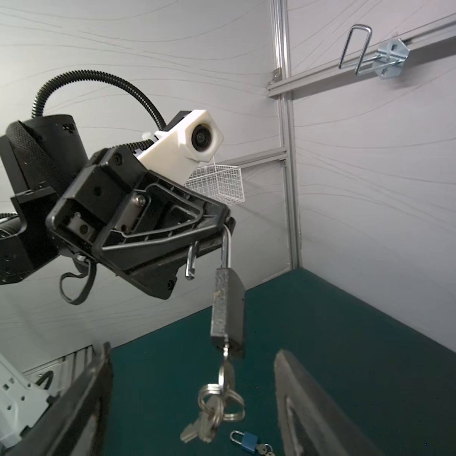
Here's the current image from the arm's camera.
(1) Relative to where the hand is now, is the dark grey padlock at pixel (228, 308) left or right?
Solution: right
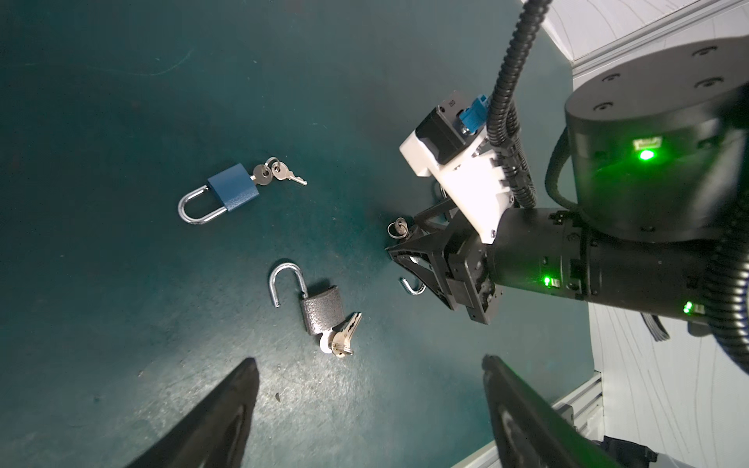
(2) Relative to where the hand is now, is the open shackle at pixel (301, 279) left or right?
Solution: left
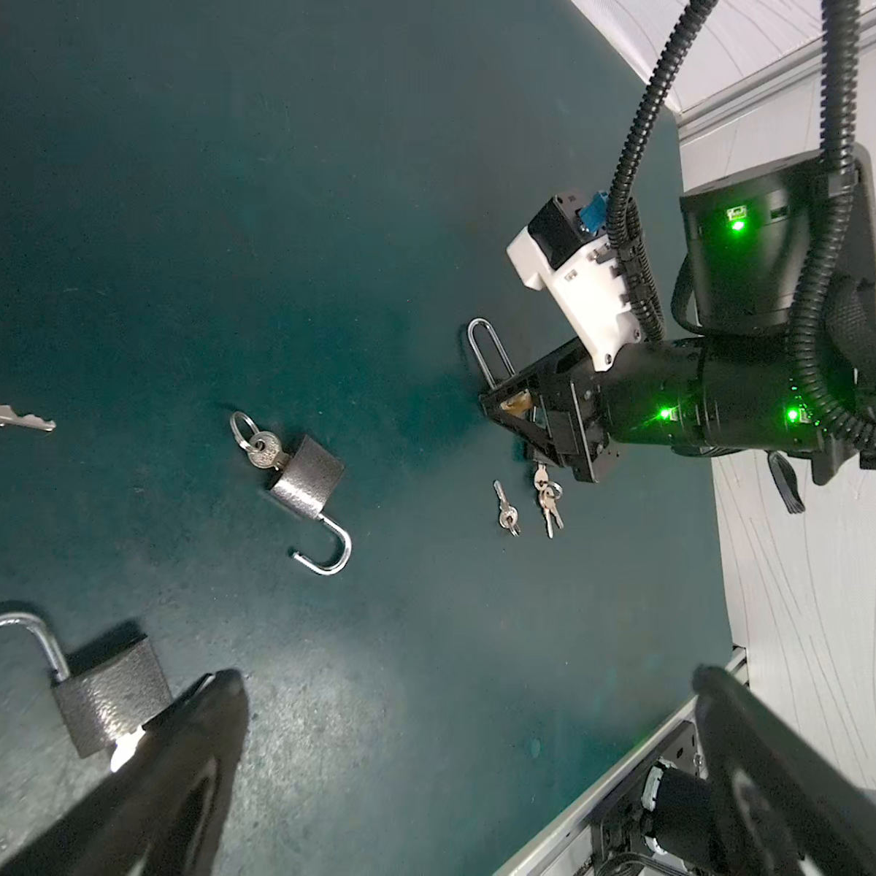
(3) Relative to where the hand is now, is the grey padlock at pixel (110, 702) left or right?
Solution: left
